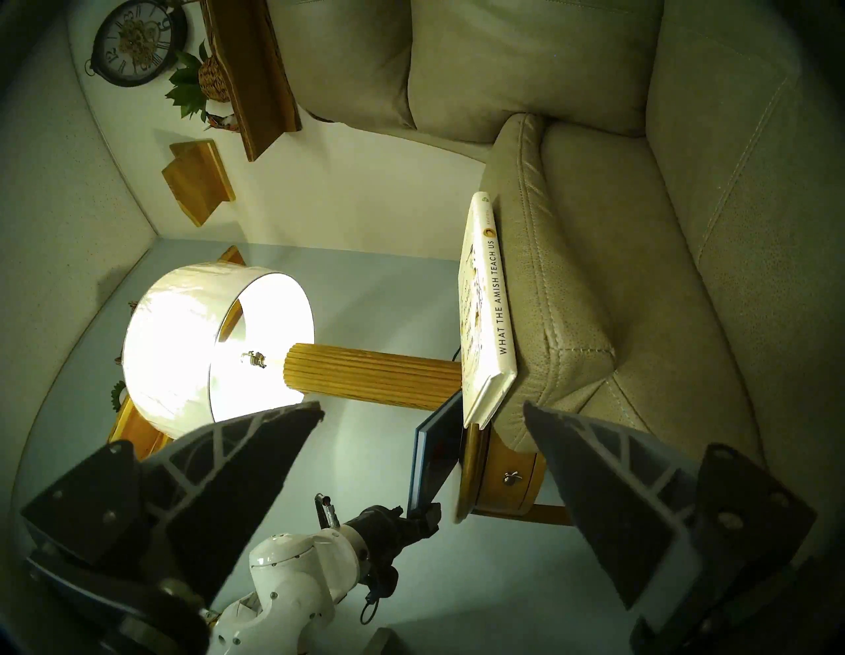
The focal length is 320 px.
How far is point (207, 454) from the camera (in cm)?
7.0
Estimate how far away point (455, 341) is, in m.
1.254
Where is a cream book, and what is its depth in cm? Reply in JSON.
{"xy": [488, 358], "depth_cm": 21.0}
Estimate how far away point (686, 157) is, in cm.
24.8
